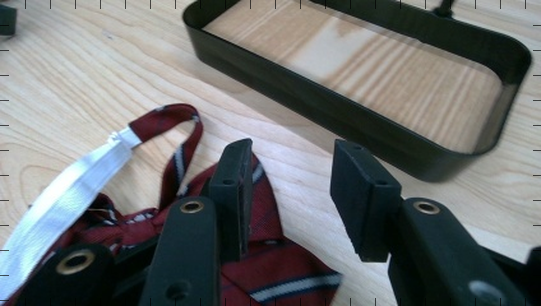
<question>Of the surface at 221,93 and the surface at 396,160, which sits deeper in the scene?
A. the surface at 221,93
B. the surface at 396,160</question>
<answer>A</answer>
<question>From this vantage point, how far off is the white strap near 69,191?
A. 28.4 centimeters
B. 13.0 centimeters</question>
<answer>B</answer>
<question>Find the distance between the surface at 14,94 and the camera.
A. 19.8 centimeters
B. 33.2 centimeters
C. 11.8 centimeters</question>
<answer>A</answer>
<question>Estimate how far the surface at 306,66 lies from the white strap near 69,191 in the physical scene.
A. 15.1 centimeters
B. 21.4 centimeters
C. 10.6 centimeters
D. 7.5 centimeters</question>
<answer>A</answer>
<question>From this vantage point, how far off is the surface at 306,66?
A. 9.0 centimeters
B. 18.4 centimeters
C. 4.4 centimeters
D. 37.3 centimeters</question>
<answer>B</answer>
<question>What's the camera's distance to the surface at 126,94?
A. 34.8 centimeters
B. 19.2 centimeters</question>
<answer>B</answer>
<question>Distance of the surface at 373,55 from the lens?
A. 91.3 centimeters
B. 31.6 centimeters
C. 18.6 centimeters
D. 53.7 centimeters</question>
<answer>C</answer>
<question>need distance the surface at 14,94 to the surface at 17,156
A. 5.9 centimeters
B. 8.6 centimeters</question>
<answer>A</answer>
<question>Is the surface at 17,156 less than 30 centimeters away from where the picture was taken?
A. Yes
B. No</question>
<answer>A</answer>
